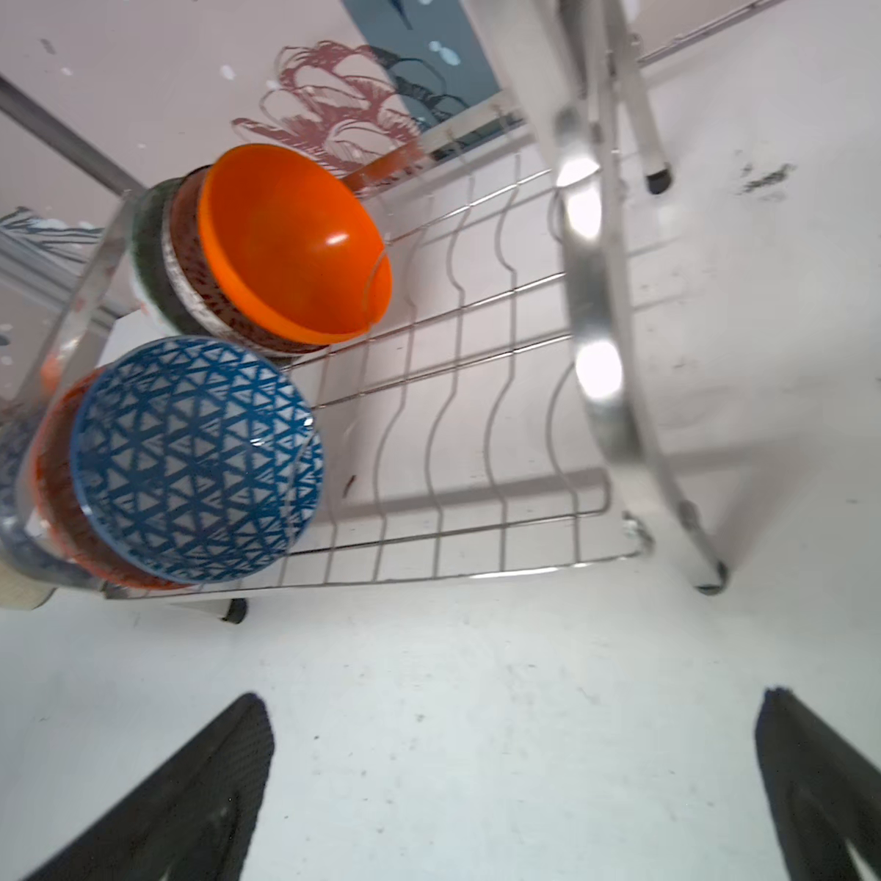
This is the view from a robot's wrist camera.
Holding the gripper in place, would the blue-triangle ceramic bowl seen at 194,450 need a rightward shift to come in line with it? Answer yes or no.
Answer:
Yes.
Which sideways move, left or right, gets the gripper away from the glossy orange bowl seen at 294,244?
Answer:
Right.
